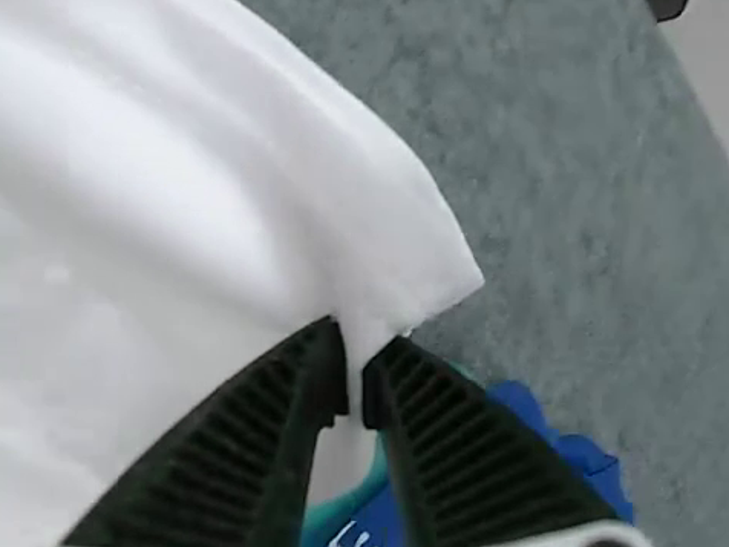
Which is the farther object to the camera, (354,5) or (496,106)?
(496,106)

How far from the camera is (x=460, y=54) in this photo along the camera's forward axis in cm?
29.0

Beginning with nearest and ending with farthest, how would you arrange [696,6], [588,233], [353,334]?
[353,334] → [588,233] → [696,6]

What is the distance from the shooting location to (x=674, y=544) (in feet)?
1.34

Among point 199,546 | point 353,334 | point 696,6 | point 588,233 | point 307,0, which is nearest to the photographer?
point 199,546

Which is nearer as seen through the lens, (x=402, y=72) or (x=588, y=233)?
(x=402, y=72)

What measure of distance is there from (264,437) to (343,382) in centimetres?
3.3

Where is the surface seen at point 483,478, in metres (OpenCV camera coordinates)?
(0.016, 0.027, 0.094)

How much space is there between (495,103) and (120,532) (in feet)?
0.84

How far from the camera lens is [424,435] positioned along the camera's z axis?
0.10m

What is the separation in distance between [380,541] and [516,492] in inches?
6.51

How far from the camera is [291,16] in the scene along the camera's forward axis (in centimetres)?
24.4

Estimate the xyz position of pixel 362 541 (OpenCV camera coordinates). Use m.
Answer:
(-0.001, 0.090, 0.239)

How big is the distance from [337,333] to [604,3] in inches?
11.11

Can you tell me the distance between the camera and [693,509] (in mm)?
418

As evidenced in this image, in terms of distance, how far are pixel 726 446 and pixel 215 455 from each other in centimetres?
42.6

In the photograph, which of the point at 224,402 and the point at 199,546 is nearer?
the point at 199,546

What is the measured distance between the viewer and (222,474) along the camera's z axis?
0.10 meters

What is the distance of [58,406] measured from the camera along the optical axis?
0.552ft

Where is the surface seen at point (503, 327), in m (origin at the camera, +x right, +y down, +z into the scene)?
(0.063, 0.024, 0.314)

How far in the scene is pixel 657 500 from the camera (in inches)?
15.56

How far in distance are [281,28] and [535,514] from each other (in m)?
0.20

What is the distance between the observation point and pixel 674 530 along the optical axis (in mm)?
407
